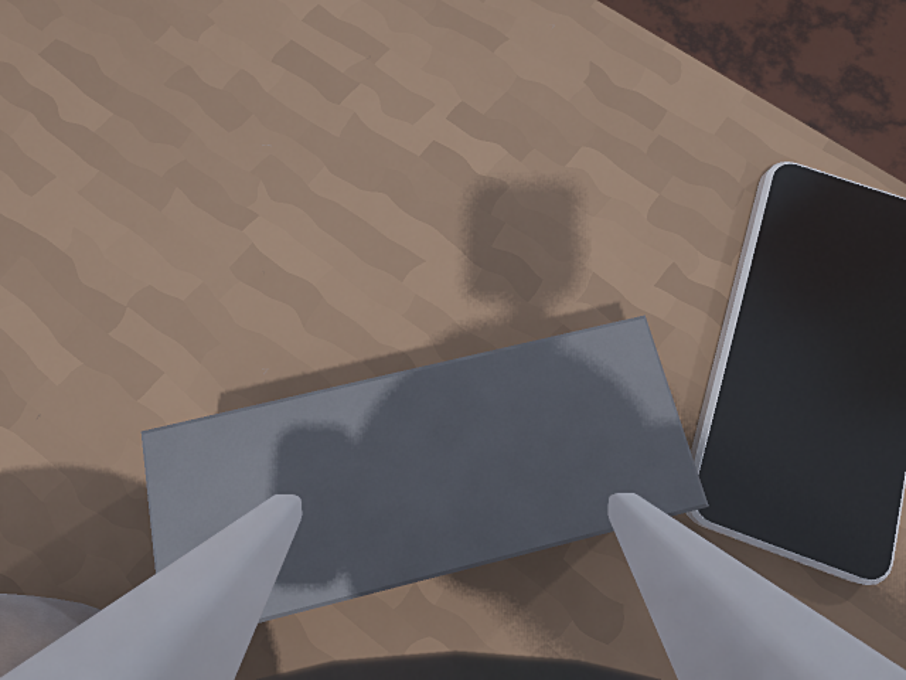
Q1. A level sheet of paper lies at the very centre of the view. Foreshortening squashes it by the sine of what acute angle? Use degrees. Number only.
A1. 76

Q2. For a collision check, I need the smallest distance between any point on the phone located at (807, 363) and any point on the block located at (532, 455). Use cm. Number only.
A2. 1

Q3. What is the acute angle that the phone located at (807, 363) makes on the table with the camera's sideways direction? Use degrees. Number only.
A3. 70

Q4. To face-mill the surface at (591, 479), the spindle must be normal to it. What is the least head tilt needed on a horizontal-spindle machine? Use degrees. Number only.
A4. 90

